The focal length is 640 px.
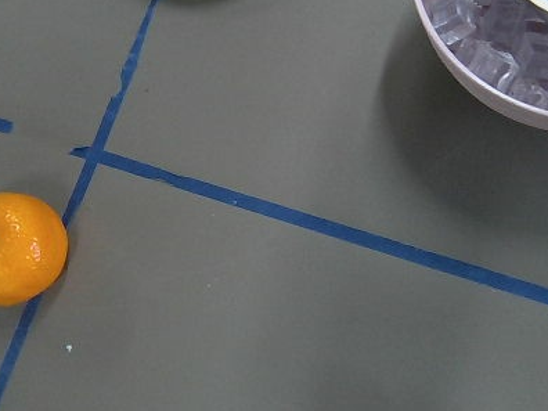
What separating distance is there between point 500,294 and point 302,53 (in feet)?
0.70

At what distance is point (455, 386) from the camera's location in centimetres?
39.0

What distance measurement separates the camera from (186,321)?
1.429 ft

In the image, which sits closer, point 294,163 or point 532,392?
point 532,392

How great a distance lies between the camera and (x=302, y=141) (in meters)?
0.44

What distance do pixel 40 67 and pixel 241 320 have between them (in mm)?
251

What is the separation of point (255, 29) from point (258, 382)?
24.9cm

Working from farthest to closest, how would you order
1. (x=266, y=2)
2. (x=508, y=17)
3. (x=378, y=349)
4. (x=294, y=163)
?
(x=266, y=2)
(x=294, y=163)
(x=378, y=349)
(x=508, y=17)

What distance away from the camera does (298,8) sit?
46.5 cm

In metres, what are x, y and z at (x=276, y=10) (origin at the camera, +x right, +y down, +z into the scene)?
(0.002, -0.144, 0.468)

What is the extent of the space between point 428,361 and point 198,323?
0.15 meters

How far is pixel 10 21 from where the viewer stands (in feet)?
1.69

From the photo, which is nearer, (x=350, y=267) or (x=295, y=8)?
(x=350, y=267)

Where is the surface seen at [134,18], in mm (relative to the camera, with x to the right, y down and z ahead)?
(-105, -142, 492)

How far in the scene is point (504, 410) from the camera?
0.38 meters

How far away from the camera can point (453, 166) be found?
41.8 cm

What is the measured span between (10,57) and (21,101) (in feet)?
0.13

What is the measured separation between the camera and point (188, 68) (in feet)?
1.55

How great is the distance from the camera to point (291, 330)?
1.375 feet

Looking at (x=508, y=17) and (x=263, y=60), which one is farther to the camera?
(x=263, y=60)

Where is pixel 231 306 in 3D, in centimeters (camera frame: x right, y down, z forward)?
(-2.8, 6.7, 43.1)

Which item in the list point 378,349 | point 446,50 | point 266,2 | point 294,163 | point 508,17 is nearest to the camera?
point 446,50

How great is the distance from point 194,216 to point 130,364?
0.352ft
